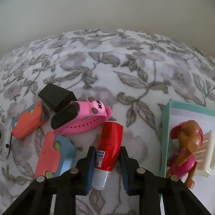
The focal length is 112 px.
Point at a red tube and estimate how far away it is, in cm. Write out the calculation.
Pixel: (109, 143)
Endpoints: (96, 153), (117, 158)
Size in pixels = √((117 - 96)² + (158 - 153)²) = 22 px
Real size ≈ 2.1 cm
Distance = focal length · real size / size in pixels = 112 · 2.1 / 22 = 10.7 cm
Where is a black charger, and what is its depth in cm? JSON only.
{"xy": [57, 98], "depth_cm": 11.7}
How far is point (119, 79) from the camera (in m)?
0.17
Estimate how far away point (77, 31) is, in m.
0.28
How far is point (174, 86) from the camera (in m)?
0.15
